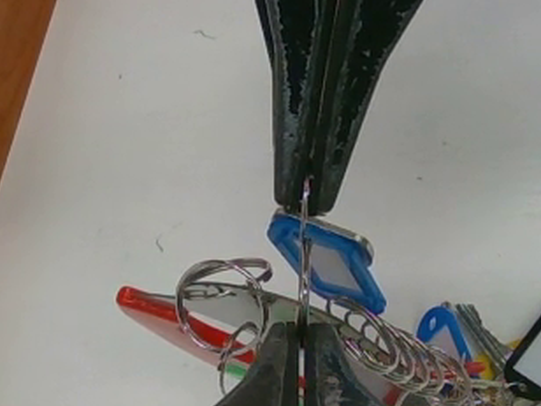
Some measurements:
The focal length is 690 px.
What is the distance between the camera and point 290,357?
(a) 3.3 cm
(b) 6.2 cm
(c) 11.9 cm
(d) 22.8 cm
c
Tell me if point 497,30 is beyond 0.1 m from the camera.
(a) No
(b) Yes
b
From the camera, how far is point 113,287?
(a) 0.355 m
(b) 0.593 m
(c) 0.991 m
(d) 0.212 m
a
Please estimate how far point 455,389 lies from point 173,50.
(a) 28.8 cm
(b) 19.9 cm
a
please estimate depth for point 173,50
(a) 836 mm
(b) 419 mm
b
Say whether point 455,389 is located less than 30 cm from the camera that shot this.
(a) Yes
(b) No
a
